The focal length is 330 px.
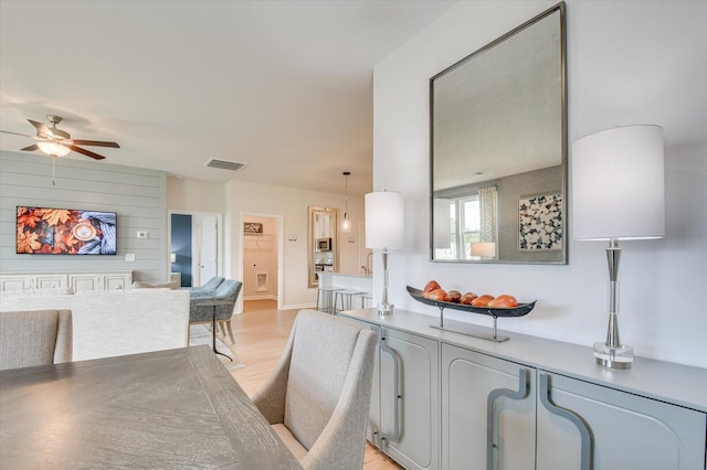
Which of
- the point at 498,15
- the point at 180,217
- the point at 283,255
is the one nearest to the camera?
the point at 498,15

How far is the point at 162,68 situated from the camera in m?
2.70

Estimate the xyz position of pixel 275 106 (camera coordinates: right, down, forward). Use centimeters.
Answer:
(-80, -133, 339)

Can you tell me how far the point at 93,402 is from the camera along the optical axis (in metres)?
0.88

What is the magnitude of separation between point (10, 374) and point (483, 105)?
7.68 ft

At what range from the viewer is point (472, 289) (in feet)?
6.19

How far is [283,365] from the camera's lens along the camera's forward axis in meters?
1.31

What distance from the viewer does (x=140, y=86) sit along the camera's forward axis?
297 centimetres

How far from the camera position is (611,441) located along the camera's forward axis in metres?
0.98

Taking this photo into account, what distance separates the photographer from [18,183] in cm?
491

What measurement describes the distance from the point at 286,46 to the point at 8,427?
2496mm

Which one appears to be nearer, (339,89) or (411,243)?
(411,243)

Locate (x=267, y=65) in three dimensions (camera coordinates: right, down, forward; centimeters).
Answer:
(-69, -138, 267)

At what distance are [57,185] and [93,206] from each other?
54 centimetres

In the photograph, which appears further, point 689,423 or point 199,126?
point 199,126

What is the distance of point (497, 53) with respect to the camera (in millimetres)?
1795

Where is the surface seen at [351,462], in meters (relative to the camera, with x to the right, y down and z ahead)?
(0.00, 0.64, 0.93)

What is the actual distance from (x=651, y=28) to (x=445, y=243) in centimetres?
129

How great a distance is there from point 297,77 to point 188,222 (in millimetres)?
6926

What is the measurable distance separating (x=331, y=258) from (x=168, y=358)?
645cm

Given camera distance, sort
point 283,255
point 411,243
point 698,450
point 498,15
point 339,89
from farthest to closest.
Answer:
1. point 283,255
2. point 339,89
3. point 411,243
4. point 498,15
5. point 698,450

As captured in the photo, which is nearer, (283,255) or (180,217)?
(283,255)

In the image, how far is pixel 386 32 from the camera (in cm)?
228
